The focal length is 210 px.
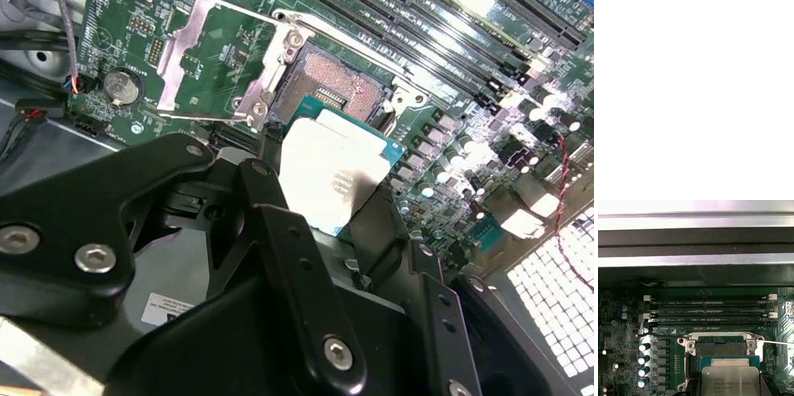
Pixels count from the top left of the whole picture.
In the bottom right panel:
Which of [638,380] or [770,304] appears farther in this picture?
[638,380]

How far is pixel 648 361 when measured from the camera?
25.0 cm

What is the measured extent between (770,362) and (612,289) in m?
0.210

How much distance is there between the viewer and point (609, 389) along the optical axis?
245mm

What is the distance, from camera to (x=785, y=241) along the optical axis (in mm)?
95

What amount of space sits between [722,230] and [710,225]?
0.615ft

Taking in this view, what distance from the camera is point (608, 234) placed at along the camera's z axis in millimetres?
106

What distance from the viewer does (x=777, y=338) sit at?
23.4cm

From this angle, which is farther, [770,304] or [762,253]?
[770,304]

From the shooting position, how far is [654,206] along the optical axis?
28.7cm

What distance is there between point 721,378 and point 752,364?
2.7cm

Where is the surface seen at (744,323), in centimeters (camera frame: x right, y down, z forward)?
(5.7, 3.0, 23.8)

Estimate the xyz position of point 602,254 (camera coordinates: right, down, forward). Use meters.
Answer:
(-0.046, -0.022, 0.107)

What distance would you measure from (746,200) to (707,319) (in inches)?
6.63

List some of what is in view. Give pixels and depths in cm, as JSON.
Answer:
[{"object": "thin locking lever", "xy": [783, 342], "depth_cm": 23.1}]

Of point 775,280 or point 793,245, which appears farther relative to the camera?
point 775,280

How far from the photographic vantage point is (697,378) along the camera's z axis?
141 mm

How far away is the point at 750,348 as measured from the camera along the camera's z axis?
9.04 inches
